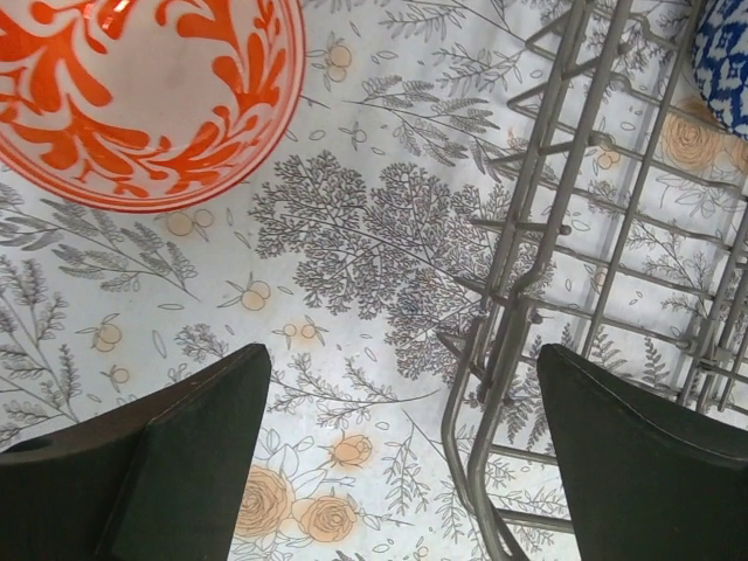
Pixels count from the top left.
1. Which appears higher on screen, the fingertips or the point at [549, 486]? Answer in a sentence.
In the image, the fingertips appear higher than the point at [549, 486].
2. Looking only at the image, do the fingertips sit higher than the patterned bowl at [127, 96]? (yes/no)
No.
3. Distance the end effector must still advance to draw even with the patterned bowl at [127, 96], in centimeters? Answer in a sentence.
Ignoring sideways offset, the patterned bowl at [127, 96] is ahead of the fingertips along the tool axis by 10.9 cm.
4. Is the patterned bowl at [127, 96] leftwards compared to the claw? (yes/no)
Yes
